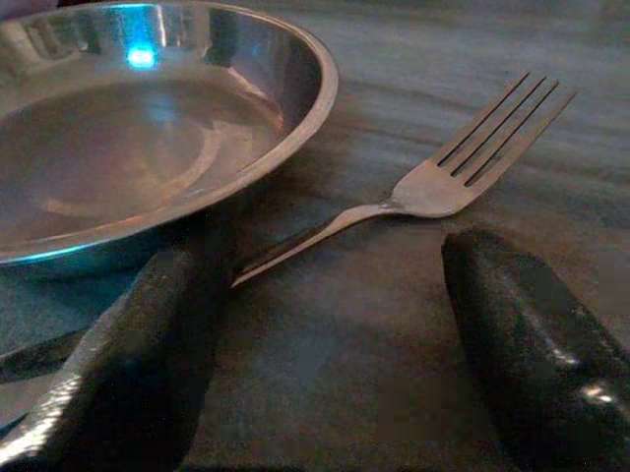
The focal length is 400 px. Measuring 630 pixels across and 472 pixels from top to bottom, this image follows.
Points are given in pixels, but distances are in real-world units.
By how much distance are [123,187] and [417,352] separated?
0.112 m

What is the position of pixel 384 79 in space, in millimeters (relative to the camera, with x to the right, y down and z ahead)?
(31, -69, 180)

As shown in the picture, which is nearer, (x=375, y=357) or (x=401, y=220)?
(x=375, y=357)

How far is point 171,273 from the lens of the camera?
73mm

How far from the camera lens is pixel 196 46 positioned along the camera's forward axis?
0.172 m

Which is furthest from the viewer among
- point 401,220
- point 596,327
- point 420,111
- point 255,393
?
point 420,111

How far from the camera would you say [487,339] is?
0.073 m

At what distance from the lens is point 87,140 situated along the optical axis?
159 mm

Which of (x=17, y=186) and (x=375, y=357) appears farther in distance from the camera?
(x=17, y=186)

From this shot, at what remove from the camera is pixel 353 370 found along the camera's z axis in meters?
0.090

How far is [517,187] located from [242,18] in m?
0.121

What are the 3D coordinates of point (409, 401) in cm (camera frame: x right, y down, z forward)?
(2.0, 3.6, 8.4)

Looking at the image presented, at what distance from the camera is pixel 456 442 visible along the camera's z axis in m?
0.076

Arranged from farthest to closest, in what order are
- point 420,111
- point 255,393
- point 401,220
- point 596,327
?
1. point 420,111
2. point 401,220
3. point 255,393
4. point 596,327

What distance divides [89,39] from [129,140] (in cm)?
5.2

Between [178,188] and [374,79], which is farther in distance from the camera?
[374,79]

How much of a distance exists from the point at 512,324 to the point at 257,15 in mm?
144

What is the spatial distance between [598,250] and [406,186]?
0.056 m

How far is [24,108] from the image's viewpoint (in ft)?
0.540

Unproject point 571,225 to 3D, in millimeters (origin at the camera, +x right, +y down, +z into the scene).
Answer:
(76, -2, 117)

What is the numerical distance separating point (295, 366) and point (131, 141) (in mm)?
117

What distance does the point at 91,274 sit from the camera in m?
0.103

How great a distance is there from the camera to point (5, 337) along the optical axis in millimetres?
98
